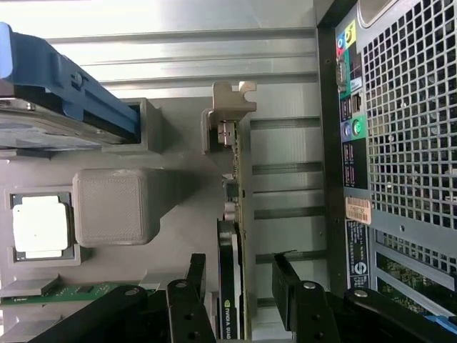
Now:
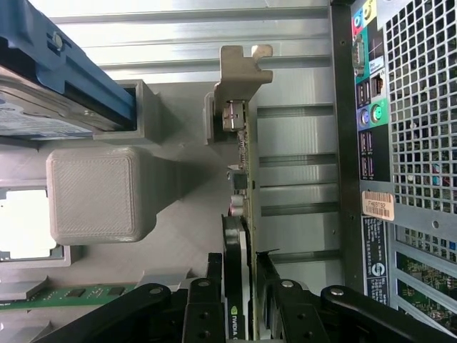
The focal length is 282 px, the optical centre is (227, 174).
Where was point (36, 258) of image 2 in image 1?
[49, 258]
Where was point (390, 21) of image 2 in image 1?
[366, 47]
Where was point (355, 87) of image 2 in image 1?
[339, 102]
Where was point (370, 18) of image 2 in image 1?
[351, 42]
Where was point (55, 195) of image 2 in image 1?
[80, 208]
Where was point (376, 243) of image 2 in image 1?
[359, 244]
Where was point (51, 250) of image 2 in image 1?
[62, 251]
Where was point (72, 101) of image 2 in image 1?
[88, 124]
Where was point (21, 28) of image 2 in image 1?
[55, 78]
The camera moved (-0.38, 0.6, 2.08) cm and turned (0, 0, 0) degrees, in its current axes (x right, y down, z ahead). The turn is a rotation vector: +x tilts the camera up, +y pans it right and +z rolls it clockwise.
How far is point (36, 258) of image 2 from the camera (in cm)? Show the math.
Same point in image 1: (49, 258)
Lens distortion: small
With the camera's turn undone = (49, 258) rotated by (0, 0, 0) degrees = (49, 258)
Shift in x = 49 − 36 = 13 px
Pixels from centre = 49 − 227 = -178 px
Depth = (focal length × move right − pixels from centre × move ahead) ÷ shift = (282 × (-0.38) − (-178) × 2.08) ÷ 13 = (-107.16 − (-370.24)) ÷ 13 = 263.08 ÷ 13 = 20.2 cm
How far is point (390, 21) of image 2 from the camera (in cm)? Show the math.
Same point in image 1: (366, 47)
Lens distortion: small
With the camera's turn undone = (366, 47) rotated by (0, 0, 0) degrees = (366, 47)
Shift in y = 47 − 21 = 26 px
Pixels from centre = 47 − 174 = -127 px
Depth = (focal length × move down − pixels from centre × move ahead) ÷ shift = (282 × 0.6 − (-127) × 2.08) ÷ 26 = (169.2 − (-264.16)) ÷ 26 = 433.36 ÷ 26 = 16.7 cm
